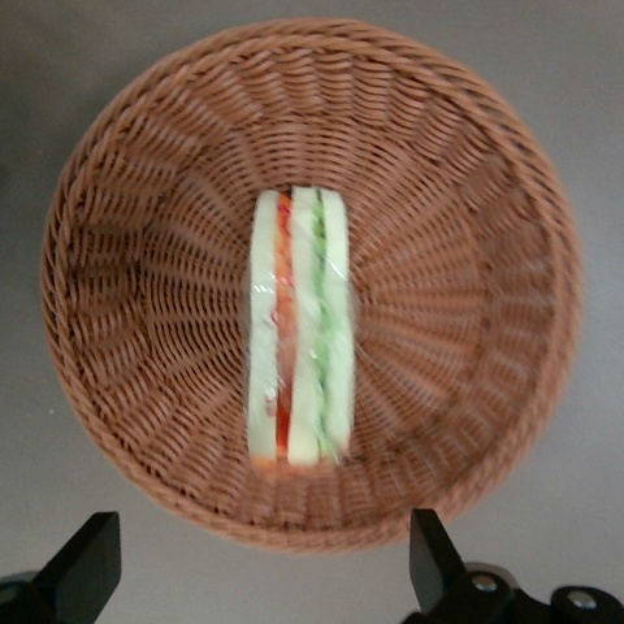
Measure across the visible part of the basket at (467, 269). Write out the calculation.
True size ≈ 28.6 cm
Opposite edges: (43, 285), (579, 285)
Apparent size = 579 − 43 = 536 px
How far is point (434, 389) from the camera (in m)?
0.320
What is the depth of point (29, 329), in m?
0.338
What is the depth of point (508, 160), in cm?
24.8
